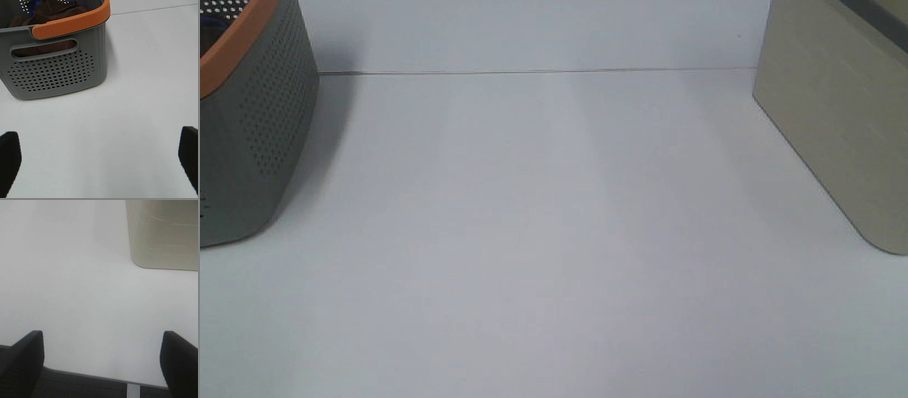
the beige basket at pixel [179, 234] lateral offset from the gripper axis ... 5.6 in right
the beige basket at pixel [179, 234] distance along gripper axis ... 10.9 in
in-hand camera vertical offset from the gripper's centerline to the beige basket at pixel [179, 234] ... 1.4 in up
